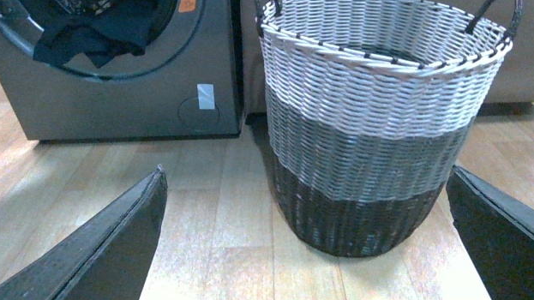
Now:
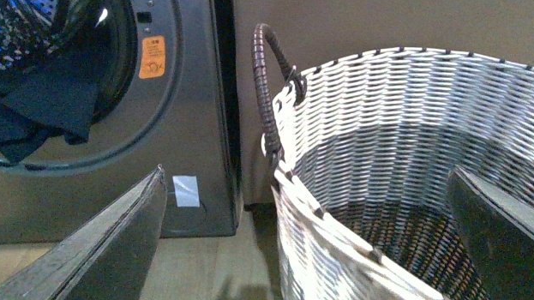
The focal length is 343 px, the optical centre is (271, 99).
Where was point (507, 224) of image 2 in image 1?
on the gripper
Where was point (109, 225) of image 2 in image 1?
on the gripper
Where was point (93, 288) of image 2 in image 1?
on the gripper
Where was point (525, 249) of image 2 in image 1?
on the gripper
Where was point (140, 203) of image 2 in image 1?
on the gripper
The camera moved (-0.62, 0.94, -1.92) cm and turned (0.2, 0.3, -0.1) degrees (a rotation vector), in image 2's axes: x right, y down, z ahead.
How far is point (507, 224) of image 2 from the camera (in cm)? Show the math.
Same point in image 1: it moves with the camera, so can't triangulate
Depth by eye ≈ 7.6 cm
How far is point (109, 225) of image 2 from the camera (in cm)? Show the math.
Same point in image 1: it moves with the camera, so can't triangulate
Depth by eye ≈ 7.3 cm
